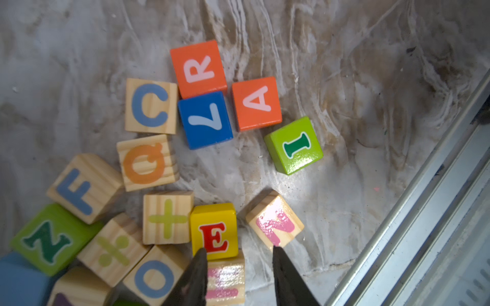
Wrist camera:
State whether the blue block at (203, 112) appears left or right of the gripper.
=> Left.
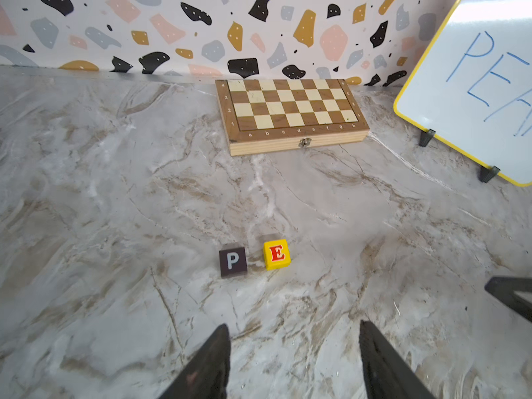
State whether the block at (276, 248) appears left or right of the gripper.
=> Left.
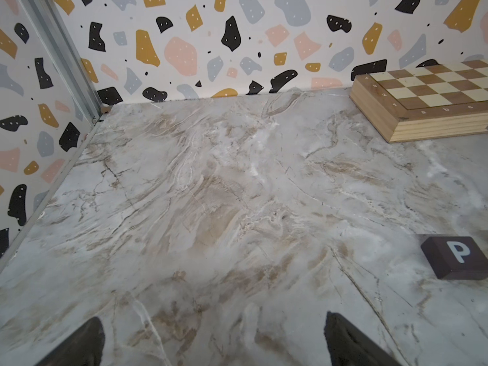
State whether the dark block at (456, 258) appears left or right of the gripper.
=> Right.
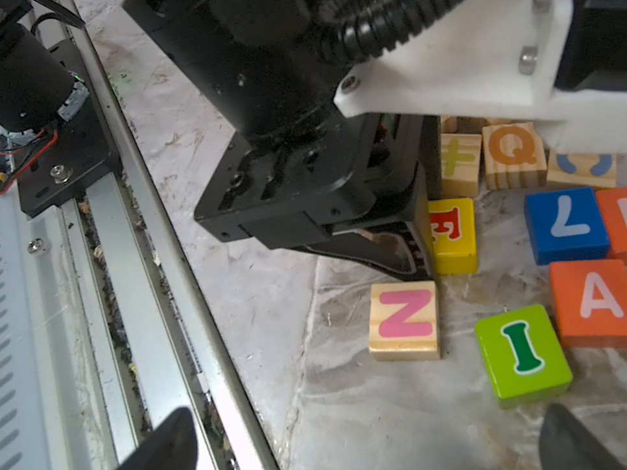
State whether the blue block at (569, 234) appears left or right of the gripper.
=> Right.
